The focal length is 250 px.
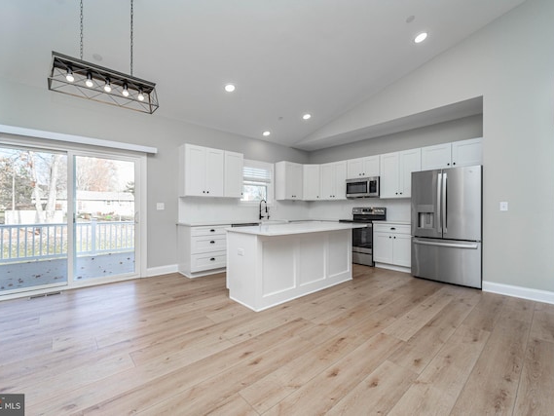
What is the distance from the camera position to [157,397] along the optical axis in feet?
4.99

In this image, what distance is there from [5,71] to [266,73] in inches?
128

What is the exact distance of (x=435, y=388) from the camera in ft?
5.46

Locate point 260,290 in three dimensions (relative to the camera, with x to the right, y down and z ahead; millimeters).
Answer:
(-194, 936, 2837)

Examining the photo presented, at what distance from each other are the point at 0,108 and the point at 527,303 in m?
6.89

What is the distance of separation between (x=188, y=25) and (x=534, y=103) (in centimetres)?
429

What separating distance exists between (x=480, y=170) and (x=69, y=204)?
5856 mm

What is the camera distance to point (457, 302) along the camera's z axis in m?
3.18

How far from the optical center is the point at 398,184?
4.87 meters

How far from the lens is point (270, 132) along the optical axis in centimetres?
555

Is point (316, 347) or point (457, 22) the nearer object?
point (316, 347)

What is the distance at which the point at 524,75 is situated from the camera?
10.8 feet

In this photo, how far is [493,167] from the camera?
354cm

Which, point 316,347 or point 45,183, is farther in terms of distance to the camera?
point 45,183

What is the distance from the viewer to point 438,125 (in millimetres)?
4760

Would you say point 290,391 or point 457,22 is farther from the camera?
point 457,22

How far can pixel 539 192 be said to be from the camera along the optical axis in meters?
3.22

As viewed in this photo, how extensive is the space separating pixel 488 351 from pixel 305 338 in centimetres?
147

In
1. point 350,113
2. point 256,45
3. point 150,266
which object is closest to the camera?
point 256,45

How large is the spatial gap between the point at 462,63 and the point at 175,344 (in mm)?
5064

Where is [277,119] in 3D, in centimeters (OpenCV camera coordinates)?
(-1, -178, 504)

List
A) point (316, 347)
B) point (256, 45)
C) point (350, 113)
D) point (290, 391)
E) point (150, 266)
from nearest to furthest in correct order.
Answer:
point (290, 391) < point (316, 347) < point (256, 45) < point (150, 266) < point (350, 113)

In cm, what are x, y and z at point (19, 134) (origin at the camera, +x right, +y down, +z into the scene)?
(-328, -93, 308)
